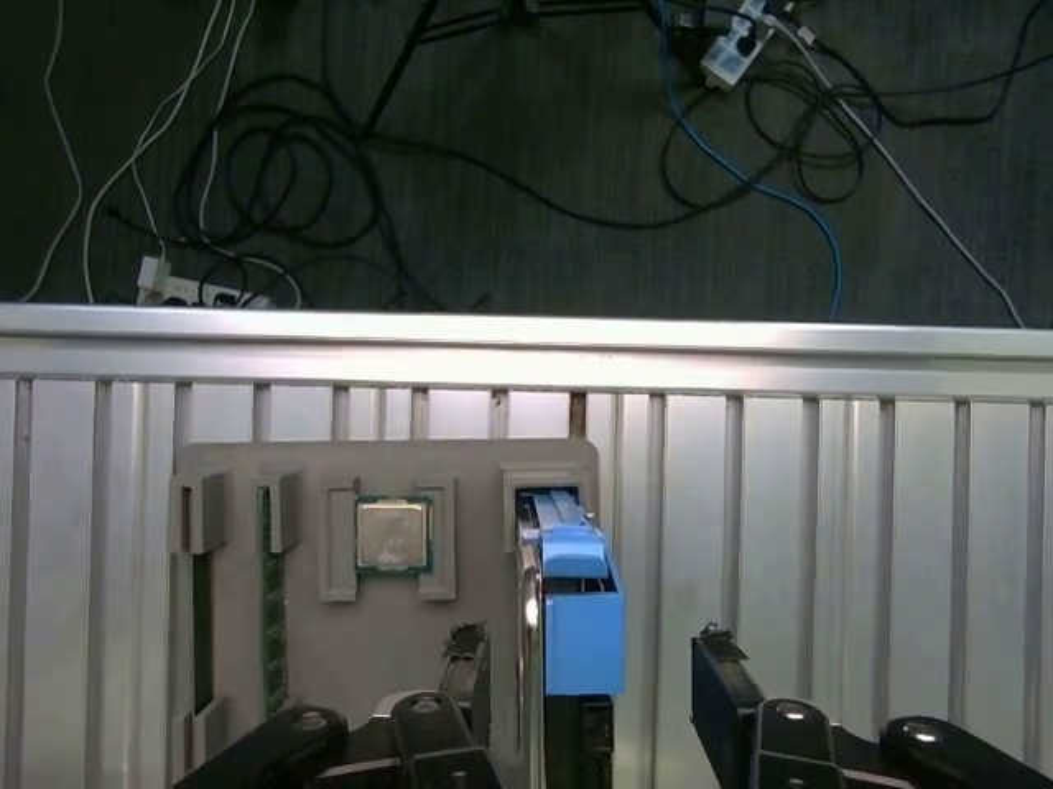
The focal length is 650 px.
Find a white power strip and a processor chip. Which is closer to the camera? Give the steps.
White power strip: pixel (729, 58), depth ≈ 113.9 cm
Processor chip: pixel (392, 525), depth ≈ 30.6 cm
Compare the depths: 30.6 < 113.9
Closer to the camera: processor chip
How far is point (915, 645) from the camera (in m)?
0.330
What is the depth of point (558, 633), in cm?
16.8
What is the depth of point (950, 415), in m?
0.332
